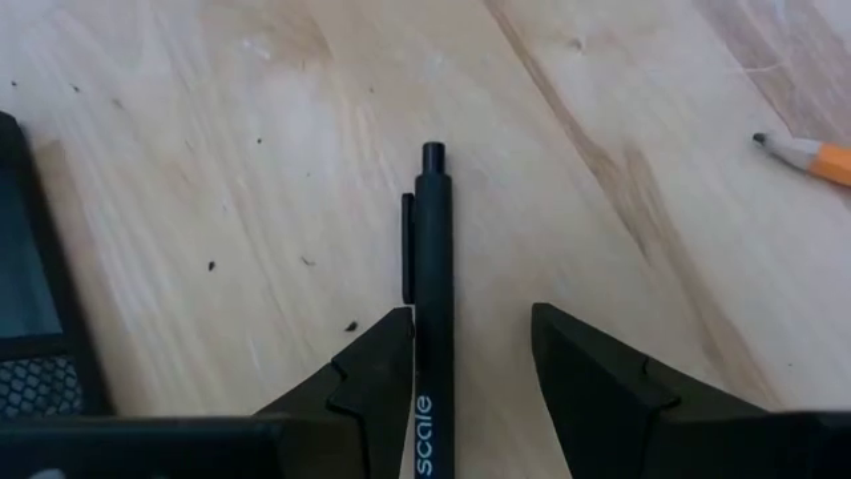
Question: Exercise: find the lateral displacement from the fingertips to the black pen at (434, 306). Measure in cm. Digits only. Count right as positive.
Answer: -0.9

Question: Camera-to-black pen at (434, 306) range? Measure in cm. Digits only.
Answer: 9.7

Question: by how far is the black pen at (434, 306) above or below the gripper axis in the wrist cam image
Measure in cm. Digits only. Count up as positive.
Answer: +0.9

